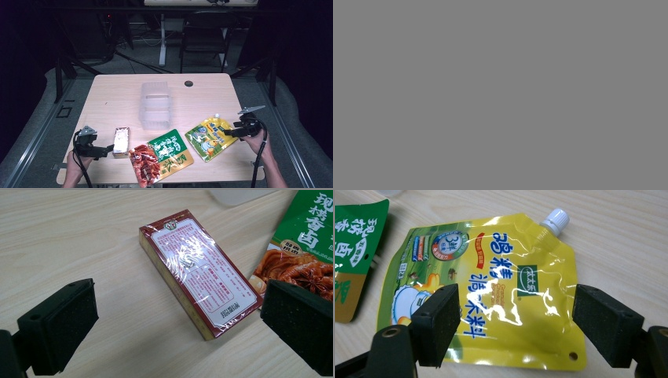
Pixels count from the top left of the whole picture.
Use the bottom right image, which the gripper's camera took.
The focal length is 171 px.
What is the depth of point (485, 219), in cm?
18.5
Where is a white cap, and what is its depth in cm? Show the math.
Location: (556, 221)
Edge pixels: (549, 229), (563, 210)
Size in pixels = sqrt((563 - 549)^2 + (229 - 210)^2) = 24 px
True size: about 2.3 cm
Distance from the camera = focal length * true size / size in pixels = 171 * 2.3 / 24 = 16.4 cm
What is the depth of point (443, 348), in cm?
7.4
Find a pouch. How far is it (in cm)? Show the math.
Location: (499, 280)
Edge pixels: (481, 219), (481, 364)
Size in pixels = 364 - 219 = 145 px
True size: about 14.5 cm
Distance from the camera = focal length * true size / size in pixels = 171 * 14.5 / 145 = 17.1 cm
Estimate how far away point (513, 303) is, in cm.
15.1
